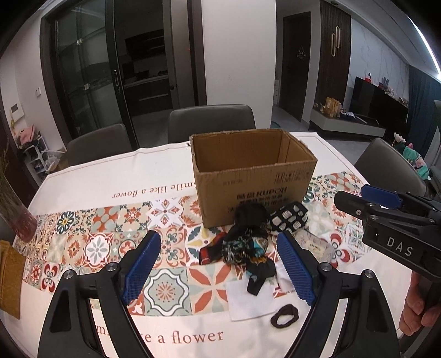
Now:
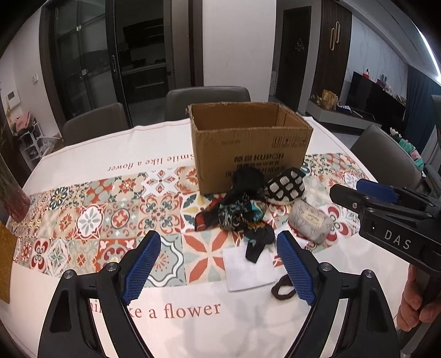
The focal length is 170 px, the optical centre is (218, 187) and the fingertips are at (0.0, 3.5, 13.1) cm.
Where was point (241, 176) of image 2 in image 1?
[243, 213]
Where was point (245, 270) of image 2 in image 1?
[247, 301]
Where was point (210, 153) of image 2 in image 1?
[212, 193]
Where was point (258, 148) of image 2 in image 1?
[261, 185]
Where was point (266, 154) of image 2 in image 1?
[269, 189]
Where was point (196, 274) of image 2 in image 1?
[200, 305]
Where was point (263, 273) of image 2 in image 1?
[263, 304]
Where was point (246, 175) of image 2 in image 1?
[249, 211]
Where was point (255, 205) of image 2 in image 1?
[257, 242]
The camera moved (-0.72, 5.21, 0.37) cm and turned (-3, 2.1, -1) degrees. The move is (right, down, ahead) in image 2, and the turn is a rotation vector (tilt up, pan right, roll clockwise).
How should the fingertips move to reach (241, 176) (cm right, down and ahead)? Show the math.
Match in image 1: (243, 213)
Lens distortion: small
Without the rotation = (243, 213) rotated by (3, -2.1, 1) degrees = (236, 204)
Parallax in y = 204 - 176 = 28 px
Pixels from centre = 204 - 187 = 17 px
Depth = (focal length * move down - pixels from centre * move ahead) / parallax = (170 * 5.21 - 17 * 0.37) / 28 = (885.7 - 6.29) / 28 = 879.41 / 28 = 31.4 cm
Right of the camera = (x - centre x) * depth / focal length = (241 - 218) * 31.4 / 170 = 4.2 cm
Down from the camera = (y - centre y) * depth / focal length = (176 - 187) * 31.4 / 170 = -2.0 cm
Offset = (right, down, depth) - fingertips = (4.2, -2.0, 31.4) - (0.0, 3.5, 13.1) = (4.2, -5.5, 18.3) cm
Between the fingers? no
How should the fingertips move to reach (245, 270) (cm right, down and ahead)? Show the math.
Match in image 1: (247, 301)
Lens distortion: too large to triangulate
Depth by eye ≈ 25.3 cm
Right of the camera ≈ 4.4 cm
Down from the camera ≈ 13.6 cm
Offset = (right, down, depth) - fingertips = (4.4, 13.6, 25.3) - (0.0, 3.5, 13.1) = (4.4, 10.1, 12.2) cm
Between the fingers? no
